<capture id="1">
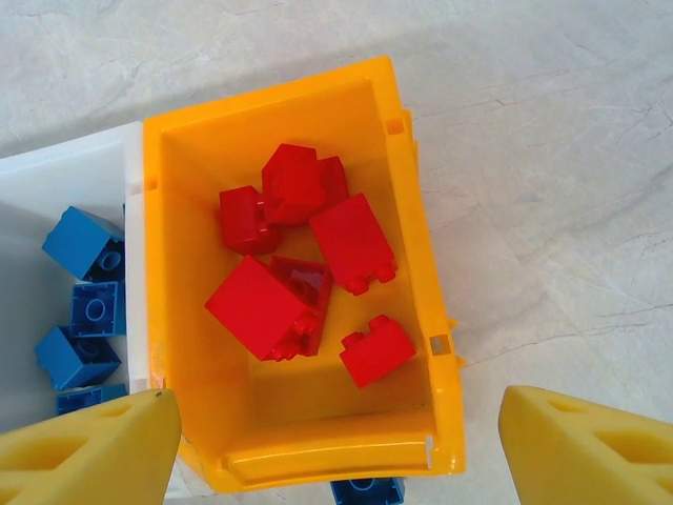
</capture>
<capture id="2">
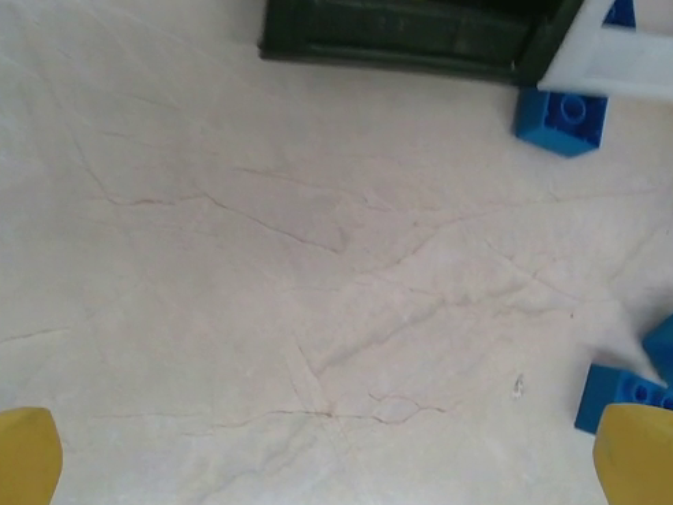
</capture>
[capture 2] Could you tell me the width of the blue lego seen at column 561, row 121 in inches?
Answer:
1.5 in
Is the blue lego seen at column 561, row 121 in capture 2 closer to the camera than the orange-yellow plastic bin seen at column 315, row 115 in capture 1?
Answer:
No
